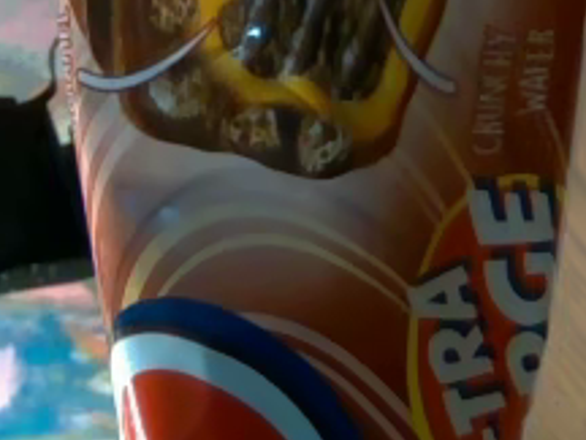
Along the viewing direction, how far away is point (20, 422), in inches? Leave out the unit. 58.3
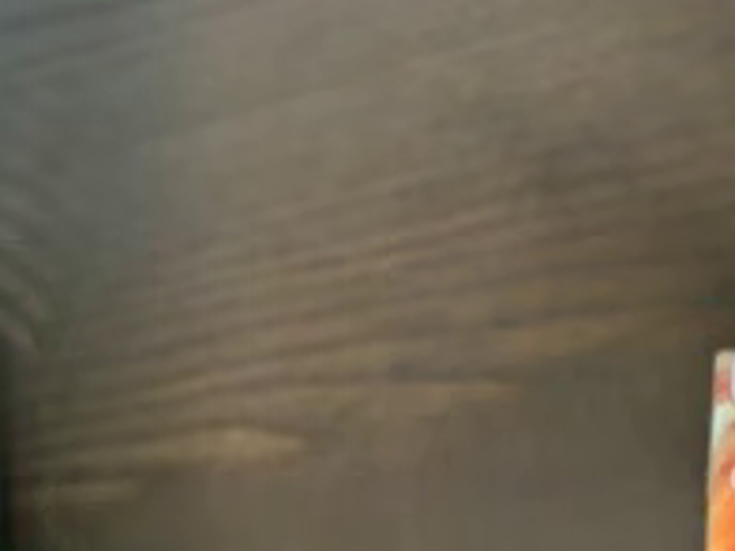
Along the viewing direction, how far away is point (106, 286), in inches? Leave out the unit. 19.1
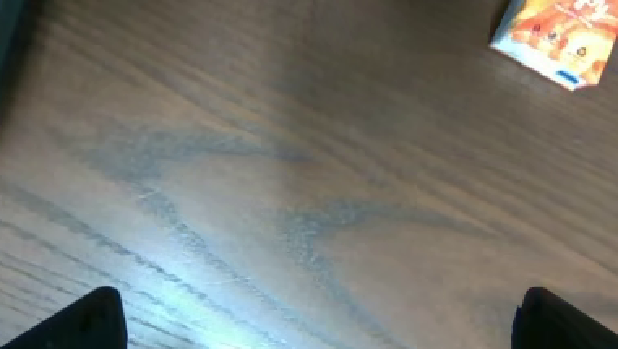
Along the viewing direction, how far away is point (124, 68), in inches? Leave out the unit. 10.3
